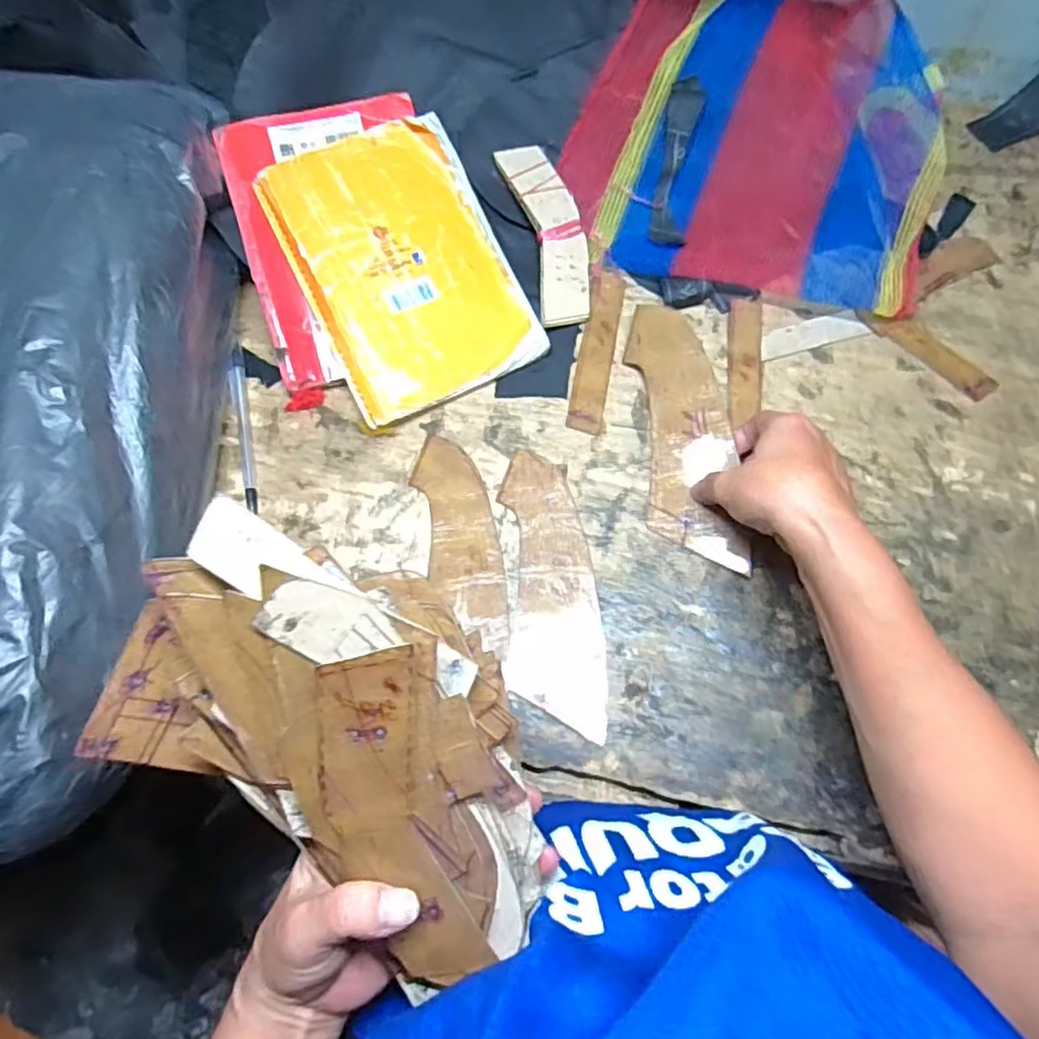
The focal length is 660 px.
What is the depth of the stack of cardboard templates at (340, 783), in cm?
28.0
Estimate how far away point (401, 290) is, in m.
0.47
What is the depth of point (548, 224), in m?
0.50
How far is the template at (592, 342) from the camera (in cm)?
49.5
